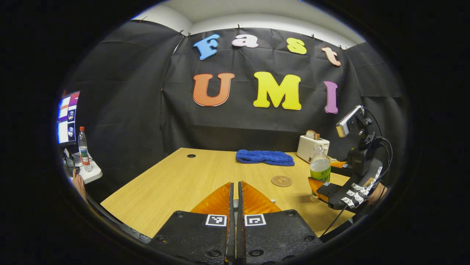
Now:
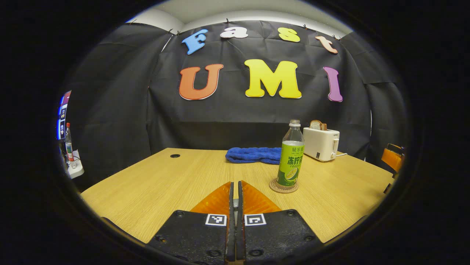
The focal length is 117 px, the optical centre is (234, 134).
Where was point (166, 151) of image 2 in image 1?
[182, 151]
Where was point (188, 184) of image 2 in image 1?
[212, 180]
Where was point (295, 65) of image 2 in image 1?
[298, 79]
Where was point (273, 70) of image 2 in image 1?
[278, 83]
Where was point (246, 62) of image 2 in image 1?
[255, 74]
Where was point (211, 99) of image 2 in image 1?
[223, 106]
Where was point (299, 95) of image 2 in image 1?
[299, 107]
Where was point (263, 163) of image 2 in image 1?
[266, 164]
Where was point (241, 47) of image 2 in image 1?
[251, 57]
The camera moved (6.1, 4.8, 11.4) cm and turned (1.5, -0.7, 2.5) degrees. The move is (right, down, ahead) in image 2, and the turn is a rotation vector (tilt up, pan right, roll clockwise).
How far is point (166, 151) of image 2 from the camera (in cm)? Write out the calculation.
Match in image 1: (182, 151)
Lens distortion: too large to triangulate
Depth ≈ 59.7 cm
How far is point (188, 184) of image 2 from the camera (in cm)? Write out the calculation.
Match in image 1: (212, 180)
Lens distortion: too large to triangulate
Depth ≈ 29.9 cm
